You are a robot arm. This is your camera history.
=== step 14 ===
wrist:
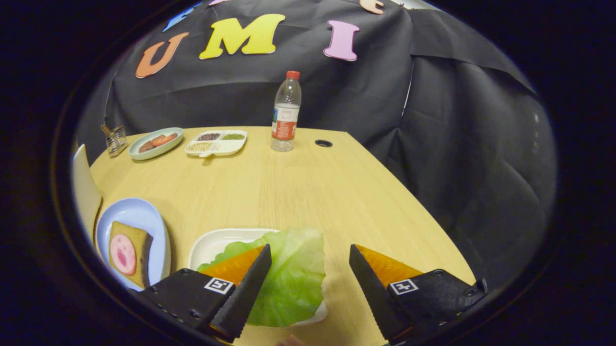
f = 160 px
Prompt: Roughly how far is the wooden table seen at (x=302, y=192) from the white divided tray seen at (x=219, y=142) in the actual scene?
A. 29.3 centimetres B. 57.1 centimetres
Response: A.

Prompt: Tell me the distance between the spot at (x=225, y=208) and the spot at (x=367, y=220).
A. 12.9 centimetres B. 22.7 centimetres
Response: B.

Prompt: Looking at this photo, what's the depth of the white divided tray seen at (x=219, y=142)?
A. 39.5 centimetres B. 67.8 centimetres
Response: A.

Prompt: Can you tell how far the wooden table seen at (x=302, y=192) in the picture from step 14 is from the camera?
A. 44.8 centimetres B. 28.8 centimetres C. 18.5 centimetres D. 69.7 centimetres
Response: B.

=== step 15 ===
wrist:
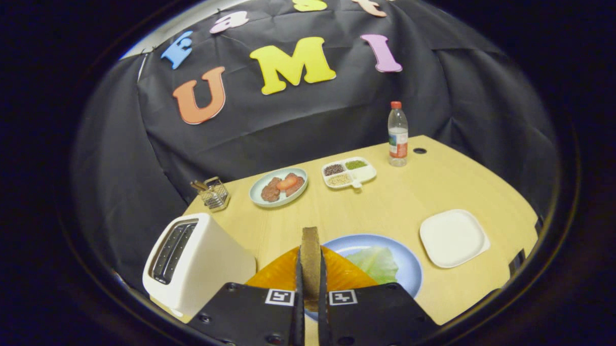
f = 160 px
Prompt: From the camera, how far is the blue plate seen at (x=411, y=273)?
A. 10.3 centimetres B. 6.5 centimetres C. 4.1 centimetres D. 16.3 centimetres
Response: D.

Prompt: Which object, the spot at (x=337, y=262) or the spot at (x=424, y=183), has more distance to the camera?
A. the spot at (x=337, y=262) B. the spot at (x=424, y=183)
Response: B.

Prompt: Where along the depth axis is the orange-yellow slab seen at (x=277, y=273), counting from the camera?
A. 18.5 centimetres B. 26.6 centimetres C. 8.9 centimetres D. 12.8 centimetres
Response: C.

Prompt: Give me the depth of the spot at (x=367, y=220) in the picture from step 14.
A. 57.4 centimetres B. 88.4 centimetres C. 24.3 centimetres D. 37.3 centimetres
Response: C.

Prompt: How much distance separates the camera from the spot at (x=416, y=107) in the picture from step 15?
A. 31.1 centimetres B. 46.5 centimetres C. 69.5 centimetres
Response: C.

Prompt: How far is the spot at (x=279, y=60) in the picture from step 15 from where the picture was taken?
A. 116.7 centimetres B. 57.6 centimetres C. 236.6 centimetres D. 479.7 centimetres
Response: B.

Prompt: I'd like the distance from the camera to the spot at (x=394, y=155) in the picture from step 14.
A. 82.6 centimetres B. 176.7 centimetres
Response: A.

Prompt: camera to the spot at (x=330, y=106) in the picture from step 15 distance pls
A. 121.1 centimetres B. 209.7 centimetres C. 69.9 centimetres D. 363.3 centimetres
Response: C.

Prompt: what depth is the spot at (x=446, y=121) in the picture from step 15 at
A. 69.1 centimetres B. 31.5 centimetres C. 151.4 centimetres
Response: A.

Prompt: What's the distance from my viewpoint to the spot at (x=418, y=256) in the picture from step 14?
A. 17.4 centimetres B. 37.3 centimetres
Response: A.

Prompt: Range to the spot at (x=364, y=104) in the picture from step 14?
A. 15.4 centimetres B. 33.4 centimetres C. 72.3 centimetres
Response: C.

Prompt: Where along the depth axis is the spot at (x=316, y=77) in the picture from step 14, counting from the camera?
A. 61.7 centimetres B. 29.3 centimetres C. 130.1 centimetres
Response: A.

